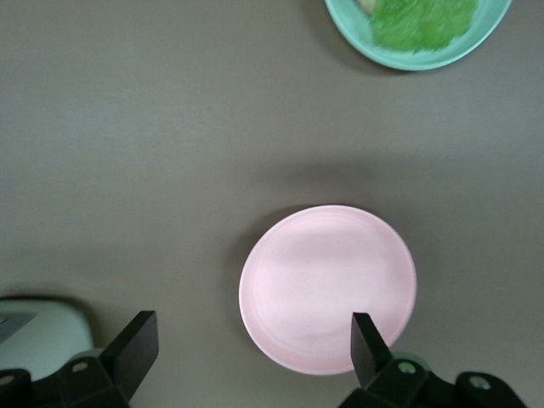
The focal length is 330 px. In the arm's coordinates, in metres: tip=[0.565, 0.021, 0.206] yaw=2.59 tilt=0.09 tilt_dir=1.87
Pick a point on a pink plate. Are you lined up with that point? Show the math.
Pink plate: at (331, 263)
Spot straight below the gripper: (253, 235)
Error right in the picture ≈ 0.090 m
Error up in the picture ≈ -0.035 m
Picture right, in the arm's axes = (cos(yaw), sin(yaw)) = (cos(2.59), sin(2.59)) = (-0.852, 0.524)
Picture up, in the arm's axes = (-sin(yaw), cos(yaw)) = (-0.524, -0.852)
Move = error right × picture right + error up × picture up = 0.090 × (-0.852, 0.524) + (-0.035) × (-0.524, -0.852) = (-0.058, 0.077) m
New position = tip + move = (0.565, 0.021) + (-0.058, 0.077) = (0.507, 0.098) m
Length of the move = √((-0.058)² + 0.077²) = 0.096 m
Lined up (within 0.02 m)? 0.096 ≥ 0.02, so no
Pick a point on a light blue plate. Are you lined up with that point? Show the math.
Light blue plate: at (352, 21)
Spot straight below the gripper: (253, 235)
Error right in the picture ≈ 0.105 m
Error up in the picture ≈ 0.218 m
Picture right, in the arm's axes = (cos(yaw), sin(yaw)) = (cos(2.59), sin(2.59)) = (-0.852, 0.524)
Picture up, in the arm's axes = (-sin(yaw), cos(yaw)) = (-0.524, -0.852)
Move = error right × picture right + error up × picture up = 0.105 × (-0.852, 0.524) + 0.218 × (-0.524, -0.852) = (-0.204, -0.131) m
New position = tip + move = (0.565, 0.021) + (-0.204, -0.131) = (0.361, -0.110) m
Length of the move = √((-0.204)² + (-0.131)²) = 0.242 m
Lined up (within 0.02 m)? 0.242 ≥ 0.02, so no
